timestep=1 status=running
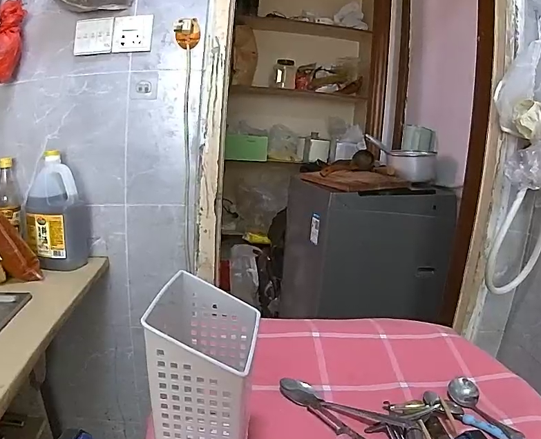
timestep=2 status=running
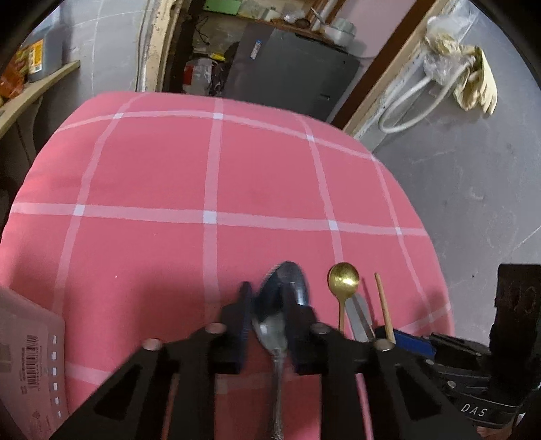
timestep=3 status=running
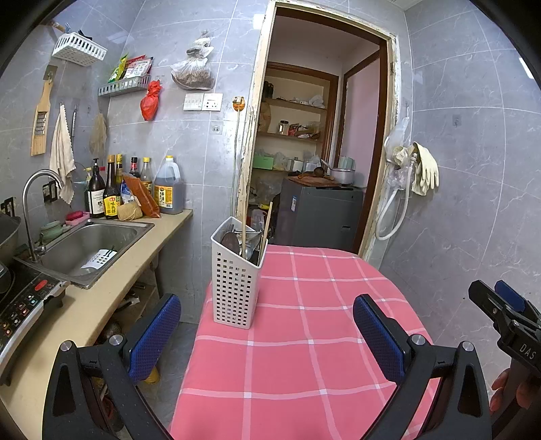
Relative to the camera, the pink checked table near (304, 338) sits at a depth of 33.7 centimetres.
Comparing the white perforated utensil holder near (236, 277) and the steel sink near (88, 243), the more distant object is the steel sink.
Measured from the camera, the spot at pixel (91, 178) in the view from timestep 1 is 89.3 centimetres away.
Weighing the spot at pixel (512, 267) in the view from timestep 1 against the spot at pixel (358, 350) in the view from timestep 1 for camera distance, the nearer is the spot at pixel (358, 350) in the view from timestep 1.
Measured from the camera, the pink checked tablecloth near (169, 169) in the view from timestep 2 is 14.1 centimetres away.
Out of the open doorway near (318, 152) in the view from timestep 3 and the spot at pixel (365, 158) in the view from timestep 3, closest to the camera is the spot at pixel (365, 158) in the view from timestep 3.
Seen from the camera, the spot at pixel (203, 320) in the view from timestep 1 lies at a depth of 39.3 centimetres.
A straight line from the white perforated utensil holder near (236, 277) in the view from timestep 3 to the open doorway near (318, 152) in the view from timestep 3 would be 217.2 centimetres long.
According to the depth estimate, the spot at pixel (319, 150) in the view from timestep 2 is 20.9 centimetres from the camera.
